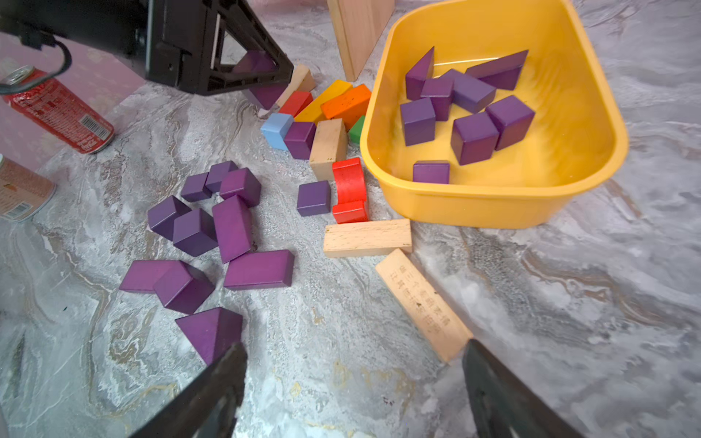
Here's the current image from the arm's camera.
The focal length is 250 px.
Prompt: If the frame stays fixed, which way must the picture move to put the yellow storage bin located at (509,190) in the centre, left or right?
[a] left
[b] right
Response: [a]

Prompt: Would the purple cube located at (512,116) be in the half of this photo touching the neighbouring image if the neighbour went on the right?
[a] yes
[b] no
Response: [a]

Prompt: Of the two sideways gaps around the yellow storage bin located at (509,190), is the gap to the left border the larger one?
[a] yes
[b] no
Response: [a]

